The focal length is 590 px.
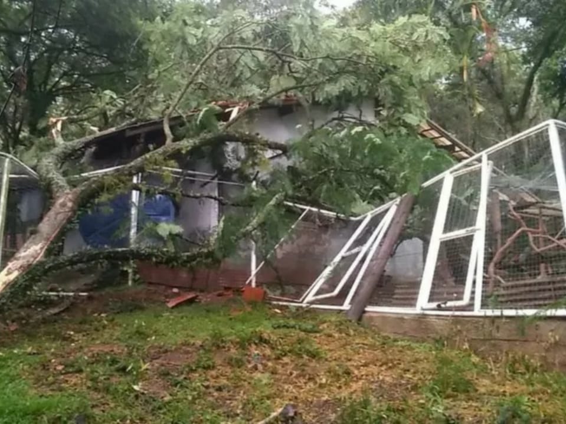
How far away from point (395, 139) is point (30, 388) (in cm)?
461

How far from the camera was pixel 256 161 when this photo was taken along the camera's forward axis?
8.07m

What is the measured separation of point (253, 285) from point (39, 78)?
326 inches

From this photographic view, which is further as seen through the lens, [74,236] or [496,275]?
[74,236]

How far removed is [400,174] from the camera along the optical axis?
6332 millimetres

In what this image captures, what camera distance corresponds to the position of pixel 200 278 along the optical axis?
8.05 meters

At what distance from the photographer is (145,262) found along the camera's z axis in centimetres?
769

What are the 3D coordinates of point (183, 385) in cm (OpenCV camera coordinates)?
(-61, 107, 363)

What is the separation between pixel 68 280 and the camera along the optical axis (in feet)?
23.8

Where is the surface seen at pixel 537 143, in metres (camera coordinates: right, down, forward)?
(1.96, -0.53, 4.72)

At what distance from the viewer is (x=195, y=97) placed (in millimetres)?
8725

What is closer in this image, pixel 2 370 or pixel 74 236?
pixel 2 370

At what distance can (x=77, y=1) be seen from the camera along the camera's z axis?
10514 mm

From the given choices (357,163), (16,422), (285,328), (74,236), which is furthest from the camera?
(74,236)

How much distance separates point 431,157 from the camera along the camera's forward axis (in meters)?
6.24

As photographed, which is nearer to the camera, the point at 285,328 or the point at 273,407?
the point at 273,407

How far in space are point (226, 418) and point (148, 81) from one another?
7.42 m

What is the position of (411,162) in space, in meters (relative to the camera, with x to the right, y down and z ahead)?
(1.31, -0.51, 6.18)

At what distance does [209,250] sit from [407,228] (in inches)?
86.3

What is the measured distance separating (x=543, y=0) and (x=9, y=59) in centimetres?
1128

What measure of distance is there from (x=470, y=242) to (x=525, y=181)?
0.68m

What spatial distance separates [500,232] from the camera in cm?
483

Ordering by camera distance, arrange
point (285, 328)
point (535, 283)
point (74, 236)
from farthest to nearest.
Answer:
point (74, 236) > point (285, 328) > point (535, 283)
